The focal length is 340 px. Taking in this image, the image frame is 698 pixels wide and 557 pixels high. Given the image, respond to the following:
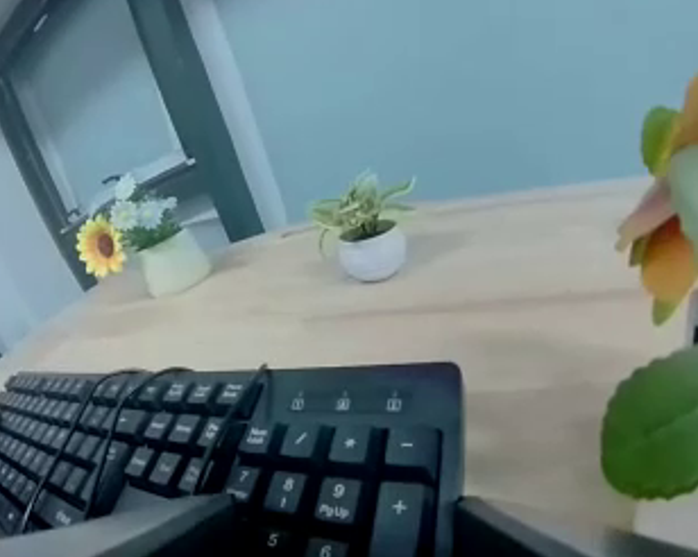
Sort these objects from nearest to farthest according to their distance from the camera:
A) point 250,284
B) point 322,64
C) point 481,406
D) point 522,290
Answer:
point 481,406, point 522,290, point 250,284, point 322,64

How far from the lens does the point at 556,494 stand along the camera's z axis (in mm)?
105

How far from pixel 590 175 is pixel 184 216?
114.0cm

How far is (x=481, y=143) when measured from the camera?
0.758 metres

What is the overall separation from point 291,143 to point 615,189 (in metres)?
0.744

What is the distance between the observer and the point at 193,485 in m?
0.103

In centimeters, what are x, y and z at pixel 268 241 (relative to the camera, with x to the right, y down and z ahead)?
(-13.6, -6.5, 57.4)

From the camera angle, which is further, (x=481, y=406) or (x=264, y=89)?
(x=264, y=89)

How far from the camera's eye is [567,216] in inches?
13.16

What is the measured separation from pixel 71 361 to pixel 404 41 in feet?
2.846

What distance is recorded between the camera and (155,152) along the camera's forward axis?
0.992m

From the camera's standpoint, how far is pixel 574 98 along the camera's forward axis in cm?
64.6

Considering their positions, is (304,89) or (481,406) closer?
(481,406)

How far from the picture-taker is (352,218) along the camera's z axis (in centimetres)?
28.6

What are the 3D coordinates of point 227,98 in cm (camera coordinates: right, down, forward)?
(-32.0, -49.2, 85.8)

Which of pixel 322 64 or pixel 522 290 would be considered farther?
pixel 322 64

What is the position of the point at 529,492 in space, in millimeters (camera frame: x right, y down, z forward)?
(73, 83, 110)

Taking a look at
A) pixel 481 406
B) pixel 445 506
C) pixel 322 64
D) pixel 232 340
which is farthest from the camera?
pixel 322 64

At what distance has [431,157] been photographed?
0.807 meters

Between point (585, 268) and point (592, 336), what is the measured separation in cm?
8.8

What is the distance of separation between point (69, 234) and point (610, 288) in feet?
5.374

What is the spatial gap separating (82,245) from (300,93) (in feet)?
2.043

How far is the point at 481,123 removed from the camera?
0.737 metres
